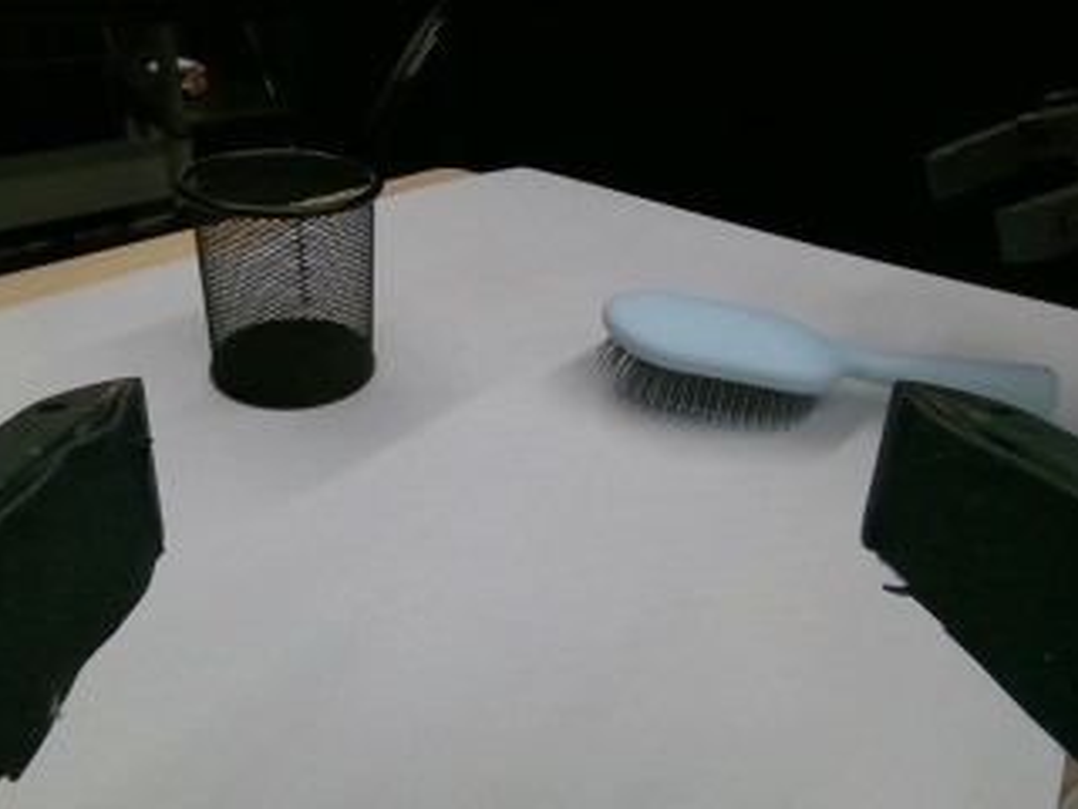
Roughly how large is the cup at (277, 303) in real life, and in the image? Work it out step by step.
Real size ≈ 12.7 cm
Endpoints: (277, 150), (277, 406)
Apparent size = 406 − 150 = 256 px
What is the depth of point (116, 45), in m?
1.87
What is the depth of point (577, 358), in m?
0.41
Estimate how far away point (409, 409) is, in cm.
35.4
